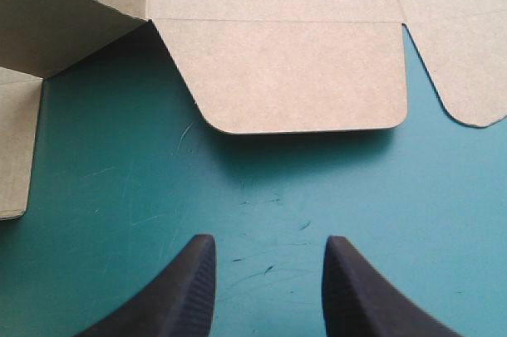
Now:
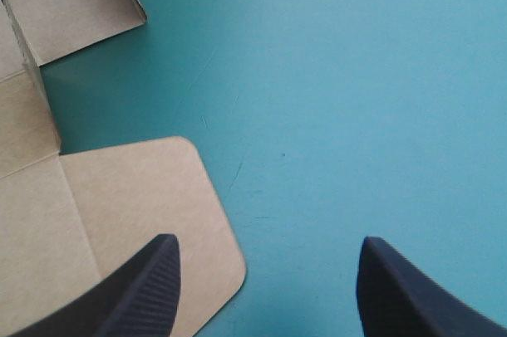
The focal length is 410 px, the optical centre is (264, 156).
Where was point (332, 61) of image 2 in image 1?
out of view
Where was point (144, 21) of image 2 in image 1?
out of view
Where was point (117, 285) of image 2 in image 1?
on the gripper
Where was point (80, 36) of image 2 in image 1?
out of view
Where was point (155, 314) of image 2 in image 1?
on the gripper
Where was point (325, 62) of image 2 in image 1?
out of view
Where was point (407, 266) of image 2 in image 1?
on the gripper
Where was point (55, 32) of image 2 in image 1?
out of view
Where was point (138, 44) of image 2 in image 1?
out of view
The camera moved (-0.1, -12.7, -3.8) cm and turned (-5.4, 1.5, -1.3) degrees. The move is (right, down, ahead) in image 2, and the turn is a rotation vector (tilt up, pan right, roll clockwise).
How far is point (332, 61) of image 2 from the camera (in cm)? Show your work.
In image 1: out of view, so can't triangulate
Depth ≈ 37.0 cm
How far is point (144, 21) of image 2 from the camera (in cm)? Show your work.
In image 1: out of view, so can't triangulate
Depth ≈ 38.8 cm
